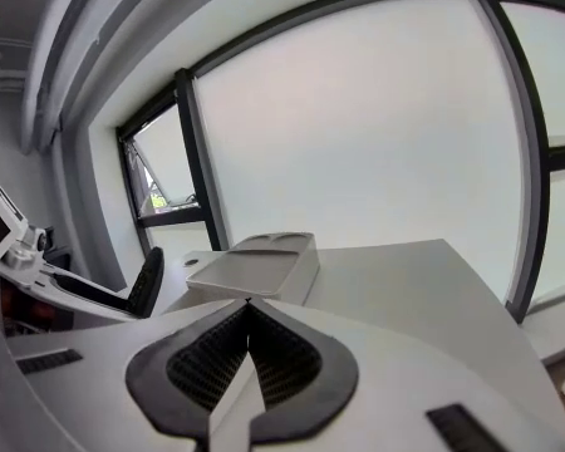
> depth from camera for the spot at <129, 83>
69.7 centimetres.
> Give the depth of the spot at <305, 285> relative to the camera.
36.9 centimetres.
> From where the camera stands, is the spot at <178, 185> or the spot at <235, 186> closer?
The spot at <235, 186>.
